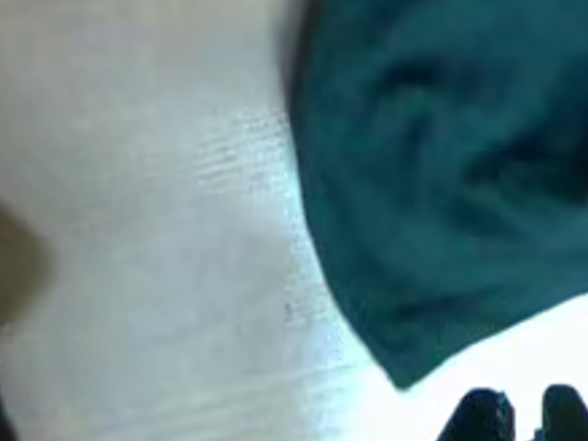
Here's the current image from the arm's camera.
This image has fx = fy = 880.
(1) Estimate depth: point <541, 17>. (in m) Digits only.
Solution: 0.230
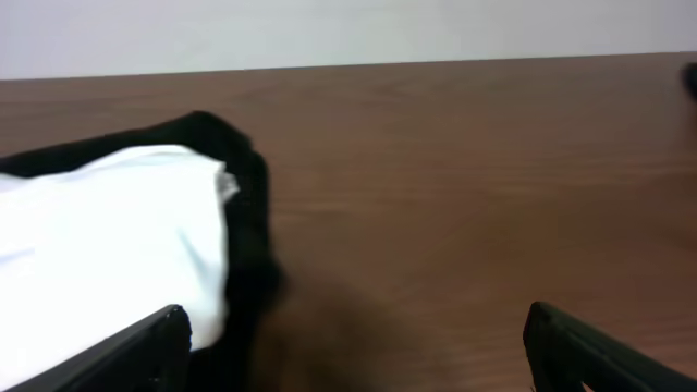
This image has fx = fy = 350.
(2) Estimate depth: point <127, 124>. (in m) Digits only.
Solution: 0.434
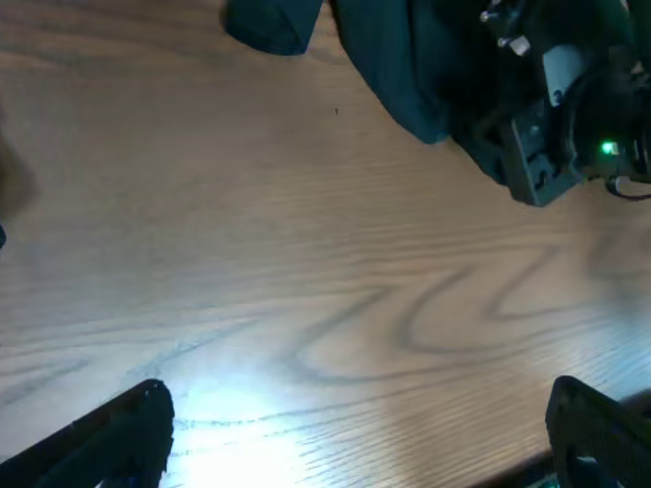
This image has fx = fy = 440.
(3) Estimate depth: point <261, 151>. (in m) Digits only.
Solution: 0.322
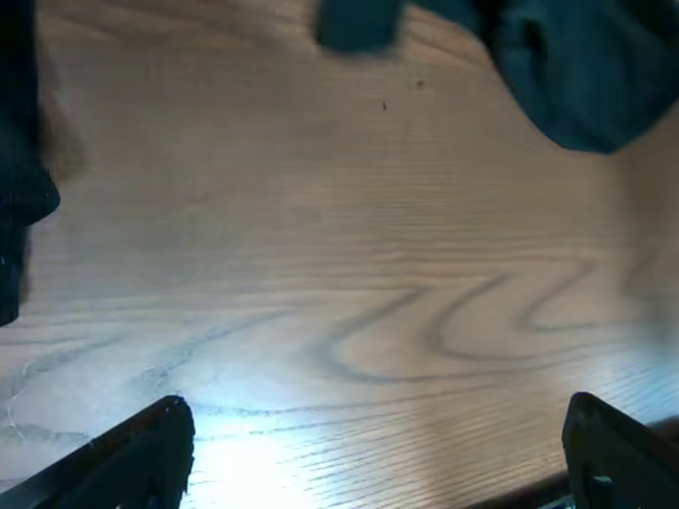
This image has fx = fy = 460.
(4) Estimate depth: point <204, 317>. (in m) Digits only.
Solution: 0.311
